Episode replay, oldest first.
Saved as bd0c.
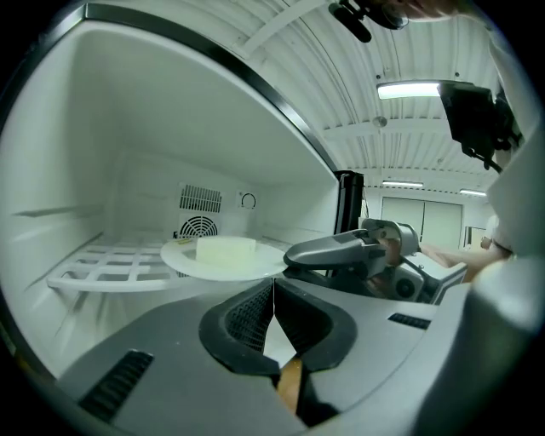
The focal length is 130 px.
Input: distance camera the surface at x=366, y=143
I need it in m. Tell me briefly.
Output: Estimated at 2.847 m.
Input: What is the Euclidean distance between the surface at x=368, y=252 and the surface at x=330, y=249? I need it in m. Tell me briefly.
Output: My estimate is 0.037 m.
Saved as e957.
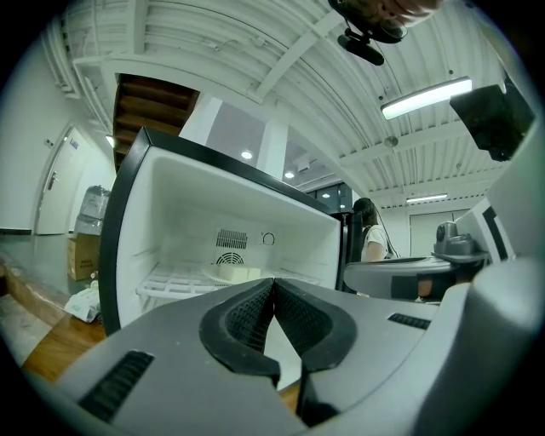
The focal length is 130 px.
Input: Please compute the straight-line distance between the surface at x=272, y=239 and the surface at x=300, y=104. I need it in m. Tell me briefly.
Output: Roughly 2.580 m.
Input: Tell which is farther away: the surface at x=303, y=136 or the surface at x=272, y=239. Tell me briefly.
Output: Farther: the surface at x=303, y=136
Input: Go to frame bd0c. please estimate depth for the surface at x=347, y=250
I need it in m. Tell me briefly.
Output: About 0.096 m.
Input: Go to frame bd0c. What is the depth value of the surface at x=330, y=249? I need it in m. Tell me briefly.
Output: Looks like 0.097 m.
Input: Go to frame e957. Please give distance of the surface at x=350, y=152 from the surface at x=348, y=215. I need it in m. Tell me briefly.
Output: Around 3.461 m.
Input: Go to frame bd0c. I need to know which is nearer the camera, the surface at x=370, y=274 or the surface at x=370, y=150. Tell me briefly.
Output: That's the surface at x=370, y=274.
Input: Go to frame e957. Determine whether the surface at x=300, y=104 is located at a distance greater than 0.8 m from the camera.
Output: Yes.
